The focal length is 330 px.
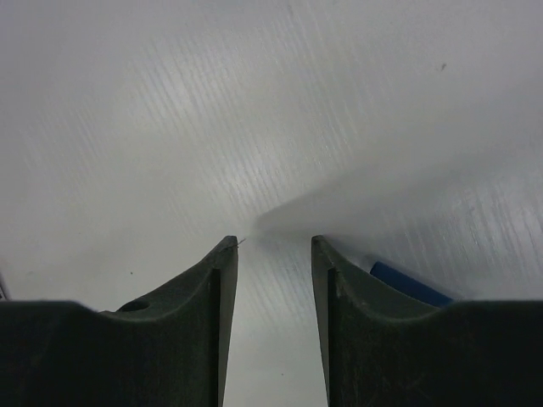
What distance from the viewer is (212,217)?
0.165 metres

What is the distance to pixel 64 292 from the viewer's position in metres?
0.220

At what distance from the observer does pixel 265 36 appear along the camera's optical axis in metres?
0.134

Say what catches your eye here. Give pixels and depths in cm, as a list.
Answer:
- dark blue pen cap (407, 284): 13.8 cm

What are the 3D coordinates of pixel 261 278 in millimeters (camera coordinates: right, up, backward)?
(-8, -35, -166)

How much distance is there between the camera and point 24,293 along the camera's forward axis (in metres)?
0.235

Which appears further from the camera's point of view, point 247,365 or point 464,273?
point 247,365

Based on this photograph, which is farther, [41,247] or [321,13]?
[41,247]

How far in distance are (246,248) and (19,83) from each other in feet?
0.517

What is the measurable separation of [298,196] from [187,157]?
58 mm

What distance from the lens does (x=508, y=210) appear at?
0.401 feet

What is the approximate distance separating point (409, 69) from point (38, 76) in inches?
7.37

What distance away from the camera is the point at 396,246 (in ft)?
0.457

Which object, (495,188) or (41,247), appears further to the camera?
(41,247)

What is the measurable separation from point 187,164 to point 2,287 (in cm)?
19.5

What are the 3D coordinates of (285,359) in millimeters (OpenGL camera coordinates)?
(4, -79, -174)

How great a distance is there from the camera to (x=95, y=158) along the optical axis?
18.0 cm

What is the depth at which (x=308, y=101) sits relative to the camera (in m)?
0.135
